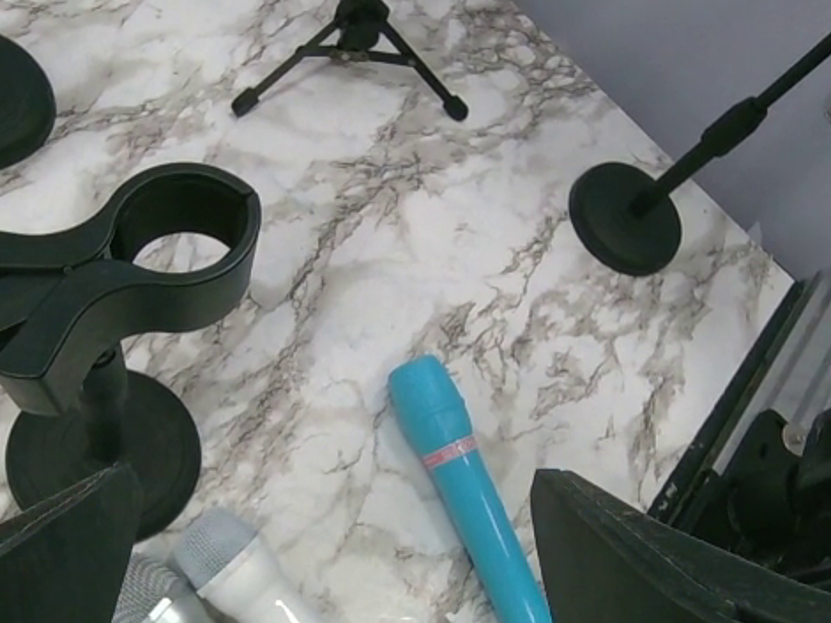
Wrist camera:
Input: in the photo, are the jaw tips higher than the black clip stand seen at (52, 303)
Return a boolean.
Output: False.
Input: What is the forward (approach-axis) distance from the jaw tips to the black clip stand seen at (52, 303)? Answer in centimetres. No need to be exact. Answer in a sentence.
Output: Counting only the direction the gripper points, the black clip stand seen at (52, 303) is ahead of the jaw tips by 7 cm.
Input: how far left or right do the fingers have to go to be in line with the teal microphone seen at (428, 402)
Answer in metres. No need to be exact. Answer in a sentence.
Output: The off-center distance of the teal microphone seen at (428, 402) from the gripper centerline is 0.05 m right.
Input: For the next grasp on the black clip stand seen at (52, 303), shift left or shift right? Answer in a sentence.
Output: To bring the tool in line with the black clip stand seen at (52, 303), nudge it left.
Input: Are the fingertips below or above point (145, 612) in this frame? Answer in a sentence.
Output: In the frame, the fingertips are above point (145, 612).
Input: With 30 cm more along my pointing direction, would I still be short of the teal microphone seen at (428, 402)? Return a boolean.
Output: false
